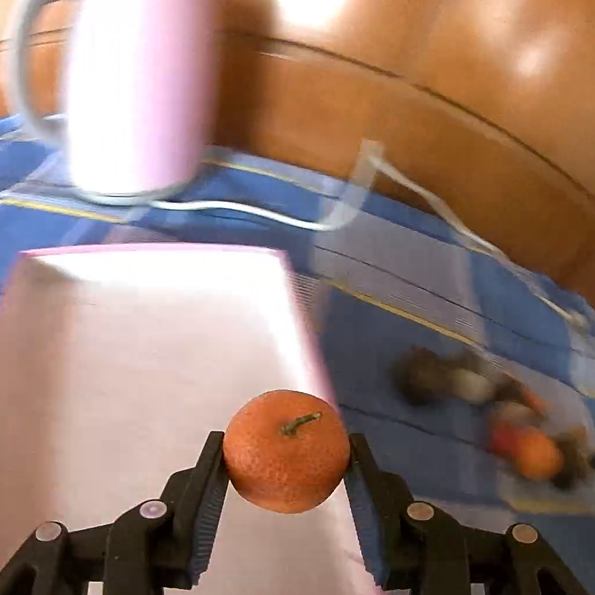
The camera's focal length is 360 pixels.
[request] Going by the photo, to move the pink tray near (123, 384) to where the orange tangerine is, would you go right or left? Return JSON.
[reply] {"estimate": "right"}
[request] Does the orange tangerine measure less than 7 cm in width? Return JSON.
[reply] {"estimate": true}
[request] quick one: in the image, would the pink tray near (123, 384) go down or up to get to the pink kettle? Return JSON.
[reply] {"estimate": "up"}
[request] Toward which side of the frame must the pink kettle be moved to get to the orange tangerine? Say left or right. Return JSON.
[reply] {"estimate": "right"}
[request] Toward the orange tangerine in the image: is the pink kettle moved up or down? Return JSON.
[reply] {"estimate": "down"}
[request] Answer farther or closer: relative to the camera, which way must the orange tangerine move to reach the pink tray near (123, 384)? Return JSON.
[reply] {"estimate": "farther"}
